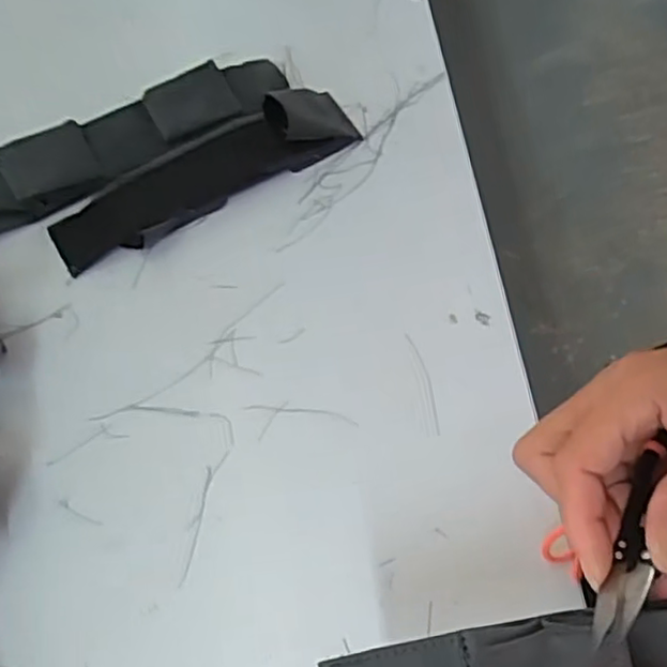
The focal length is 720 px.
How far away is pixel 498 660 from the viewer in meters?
0.219

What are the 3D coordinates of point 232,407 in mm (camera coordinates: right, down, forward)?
(-54, 42, 399)

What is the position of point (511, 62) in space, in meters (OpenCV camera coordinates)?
(0.381, -0.564, 1.552)

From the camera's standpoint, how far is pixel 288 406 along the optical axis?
0.397m

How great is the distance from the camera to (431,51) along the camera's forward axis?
51.4 cm

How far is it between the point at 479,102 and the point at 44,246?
123.8 centimetres

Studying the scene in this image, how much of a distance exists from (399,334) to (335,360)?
4.0 cm

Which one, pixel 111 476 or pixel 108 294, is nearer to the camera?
pixel 111 476

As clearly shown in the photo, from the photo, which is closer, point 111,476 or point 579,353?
point 111,476

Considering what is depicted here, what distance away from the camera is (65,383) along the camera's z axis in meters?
0.427

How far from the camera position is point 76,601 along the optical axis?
355 mm

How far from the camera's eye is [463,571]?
33.7 centimetres

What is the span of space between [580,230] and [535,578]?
112.4 cm

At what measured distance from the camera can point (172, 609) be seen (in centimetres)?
34.8

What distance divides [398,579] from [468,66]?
1410mm

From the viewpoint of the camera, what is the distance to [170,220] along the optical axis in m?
0.456

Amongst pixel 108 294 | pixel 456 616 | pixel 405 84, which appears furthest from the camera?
pixel 405 84

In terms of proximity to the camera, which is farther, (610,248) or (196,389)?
(610,248)

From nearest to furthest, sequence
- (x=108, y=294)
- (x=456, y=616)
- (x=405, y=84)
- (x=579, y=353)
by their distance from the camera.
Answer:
(x=456, y=616) < (x=108, y=294) < (x=405, y=84) < (x=579, y=353)

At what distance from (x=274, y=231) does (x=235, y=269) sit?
0.035 metres

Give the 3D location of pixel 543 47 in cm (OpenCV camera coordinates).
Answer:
(45.1, -59.9, 155.8)

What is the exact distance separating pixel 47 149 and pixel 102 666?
0.318 meters

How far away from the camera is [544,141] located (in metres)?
1.437
